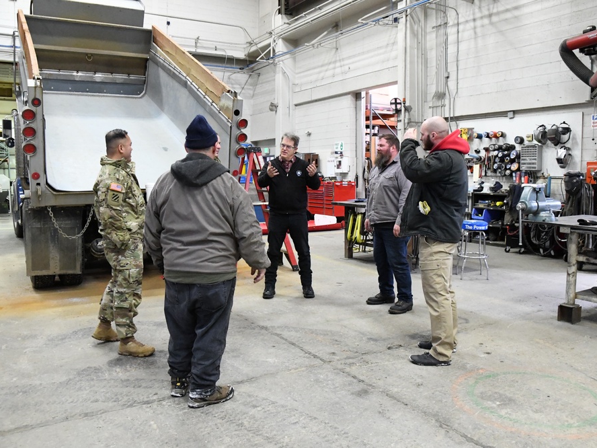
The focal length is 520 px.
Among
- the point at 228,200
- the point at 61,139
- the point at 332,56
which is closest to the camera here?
the point at 228,200

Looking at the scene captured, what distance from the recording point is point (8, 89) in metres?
17.9

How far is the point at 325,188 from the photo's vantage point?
39.6 feet

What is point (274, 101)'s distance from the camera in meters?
15.2

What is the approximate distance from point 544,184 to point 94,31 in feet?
22.3

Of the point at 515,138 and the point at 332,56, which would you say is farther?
the point at 332,56

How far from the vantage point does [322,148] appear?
45.2 ft

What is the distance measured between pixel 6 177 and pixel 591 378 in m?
18.5

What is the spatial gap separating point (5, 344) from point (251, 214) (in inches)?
93.5

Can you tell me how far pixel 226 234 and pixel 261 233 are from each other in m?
0.18

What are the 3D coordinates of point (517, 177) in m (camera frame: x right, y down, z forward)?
(3.68, -0.77, 8.65)

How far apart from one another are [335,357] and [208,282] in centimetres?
126

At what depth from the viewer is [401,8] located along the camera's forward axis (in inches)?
392

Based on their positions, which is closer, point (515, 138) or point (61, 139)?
point (61, 139)

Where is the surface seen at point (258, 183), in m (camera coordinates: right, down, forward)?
(-0.40, -0.40, 5.18)

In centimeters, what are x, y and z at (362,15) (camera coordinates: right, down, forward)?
(152, -493, 1227)

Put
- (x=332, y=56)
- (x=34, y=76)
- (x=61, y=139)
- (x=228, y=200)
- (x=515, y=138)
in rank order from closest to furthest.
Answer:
(x=228, y=200)
(x=34, y=76)
(x=61, y=139)
(x=515, y=138)
(x=332, y=56)

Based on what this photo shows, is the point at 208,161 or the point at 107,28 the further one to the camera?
the point at 107,28

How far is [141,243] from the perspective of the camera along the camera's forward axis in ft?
11.9

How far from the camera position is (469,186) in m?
9.49

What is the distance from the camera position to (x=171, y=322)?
277 centimetres

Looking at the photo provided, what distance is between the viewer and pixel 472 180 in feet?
31.2

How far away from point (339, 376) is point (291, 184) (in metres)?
2.35
